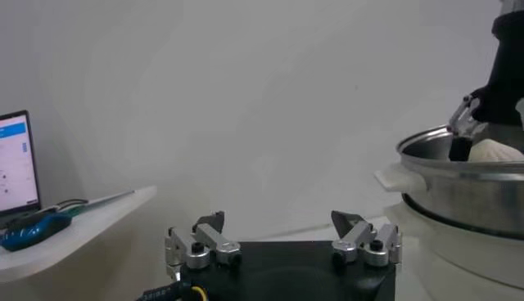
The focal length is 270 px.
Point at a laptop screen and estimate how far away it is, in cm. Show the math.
Pixel: (12, 160)
Endpoints: (7, 114), (20, 212)
Span in the image = √((20 - 7)² + (212 - 114)²) = 99 px
True span ≈ 23.0 cm
Depth = focal length × true span / span in the image = 270 × 23.0 / 99 = 62.7 cm
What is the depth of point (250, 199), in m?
0.689
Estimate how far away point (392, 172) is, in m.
0.356
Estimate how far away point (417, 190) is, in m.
0.317
